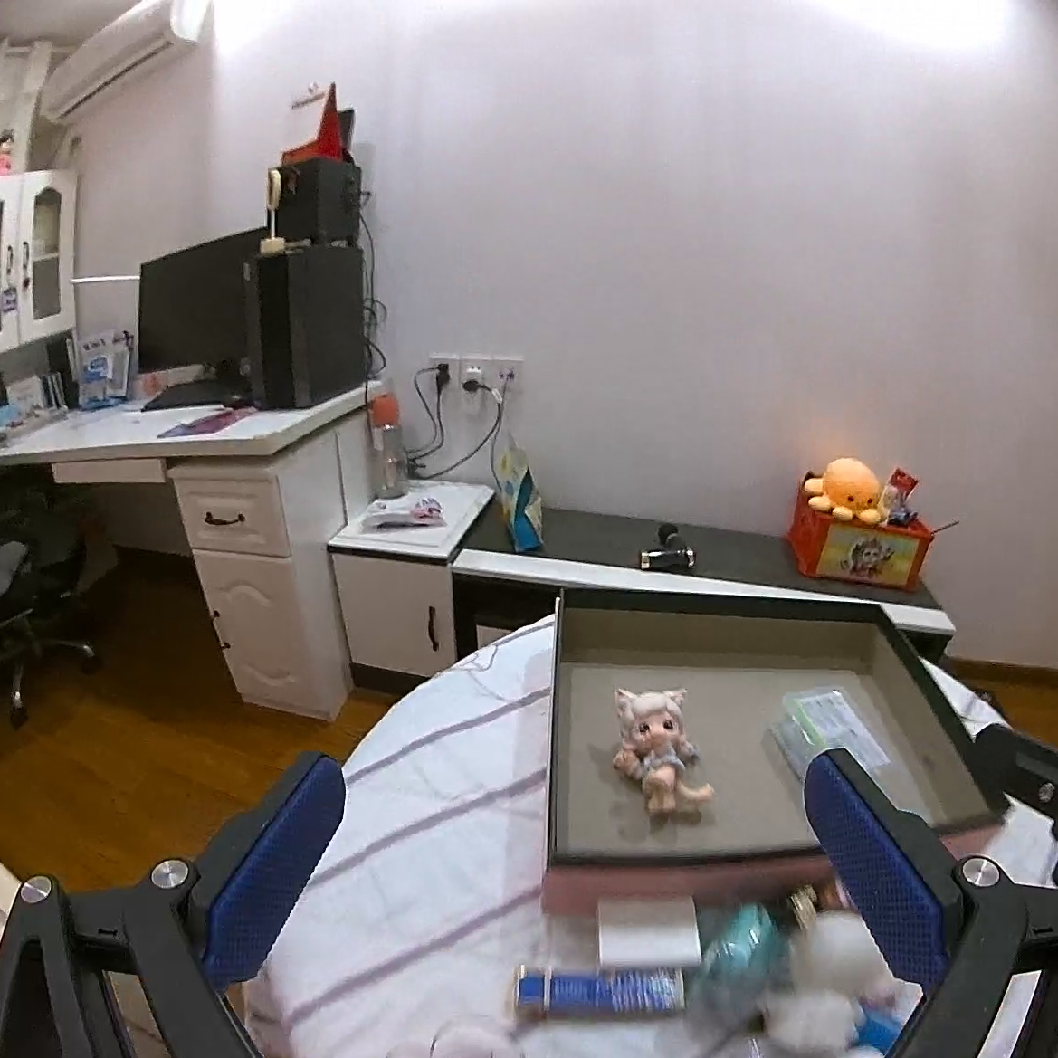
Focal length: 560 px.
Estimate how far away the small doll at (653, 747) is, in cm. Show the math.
Real size ≈ 4.7 cm
Opposite edges: (613, 759), (687, 738)
Apparent size = √((687 - 613)² + (759 - 738)²) = 77 px
Depth = focal length · real size / apparent size = 560 · 4.7 / 77 = 34.2 cm
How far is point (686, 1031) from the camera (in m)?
0.198
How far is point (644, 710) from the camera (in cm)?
32.9
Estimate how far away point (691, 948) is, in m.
0.222
